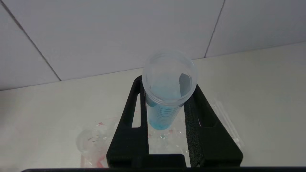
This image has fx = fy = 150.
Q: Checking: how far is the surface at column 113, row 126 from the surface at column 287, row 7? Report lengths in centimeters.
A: 48.9 cm
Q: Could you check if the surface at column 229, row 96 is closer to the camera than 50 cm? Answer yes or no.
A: Yes
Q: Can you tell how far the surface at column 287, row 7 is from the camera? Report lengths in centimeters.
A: 36.5 cm
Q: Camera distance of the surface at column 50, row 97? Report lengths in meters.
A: 0.375 m
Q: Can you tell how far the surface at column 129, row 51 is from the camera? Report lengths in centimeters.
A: 36.8 cm
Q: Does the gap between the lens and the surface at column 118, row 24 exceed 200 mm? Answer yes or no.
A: Yes
